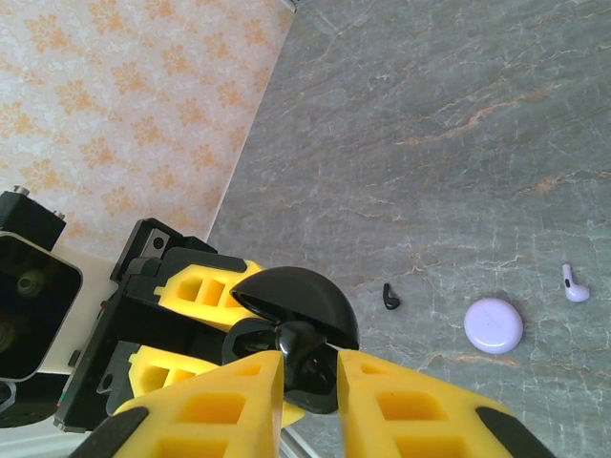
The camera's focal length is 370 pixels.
(1) Taking 600 millimetres as the threshold, is the lavender disc @ (494, 324) beyond it from the camera?
[A] No [B] Yes
Solution: [A] No
(2) Less than 410 millimetres between the lens and the lavender earbud @ (576, 295)?
[A] Yes [B] No
Solution: [A] Yes
(3) Tell me the distance between the camera and the point at (311, 302).
[A] 56 millimetres [B] 14 millimetres [C] 28 millimetres [D] 113 millimetres
Solution: [D] 113 millimetres
(4) distance camera the point at (585, 204)
[A] 530 millimetres [B] 325 millimetres [C] 863 millimetres [D] 200 millimetres
Solution: [B] 325 millimetres
(5) What depth does the camera see the point at (68, 416) at?
[A] 143 millimetres [B] 237 millimetres [C] 86 millimetres [D] 52 millimetres
Solution: [A] 143 millimetres
(6) Figure out whether the point at (440, 320) or the point at (285, 404) is nearer the camera.
[A] the point at (440, 320) [B] the point at (285, 404)
Solution: [B] the point at (285, 404)
(7) depth of the point at (246, 349)
[A] 284 millimetres [B] 61 millimetres [C] 132 millimetres [D] 29 millimetres
Solution: [C] 132 millimetres
(8) distance camera the point at (412, 68)
[A] 733 millimetres [B] 344 millimetres [C] 502 millimetres [D] 1070 millimetres
Solution: [C] 502 millimetres
